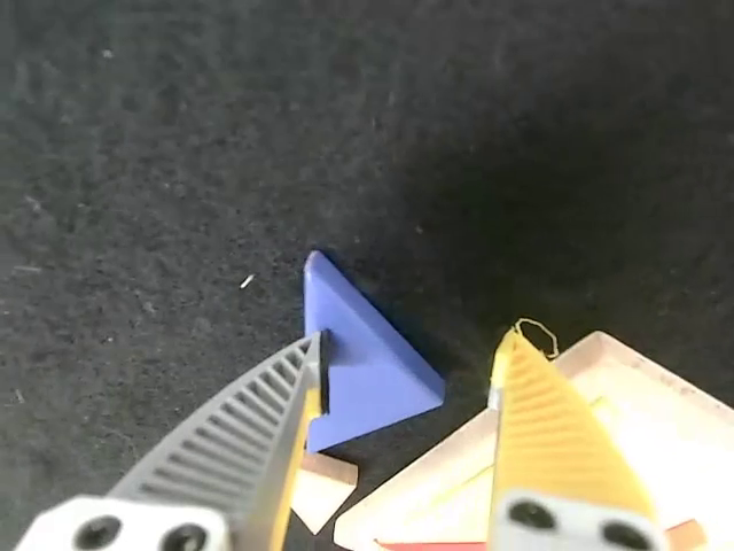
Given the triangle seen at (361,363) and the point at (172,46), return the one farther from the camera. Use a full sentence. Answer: As for the triangle seen at (361,363) and the point at (172,46), the farther away is the triangle seen at (361,363).
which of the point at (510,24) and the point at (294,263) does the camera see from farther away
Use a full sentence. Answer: Seen from the camera, of the point at (510,24) and the point at (294,263) the further one is the point at (294,263).
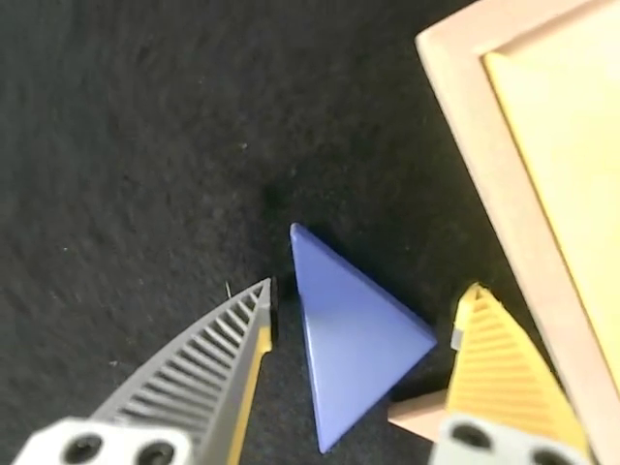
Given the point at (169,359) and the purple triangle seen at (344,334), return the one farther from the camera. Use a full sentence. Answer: As for the point at (169,359) and the purple triangle seen at (344,334), the farther away is the purple triangle seen at (344,334).
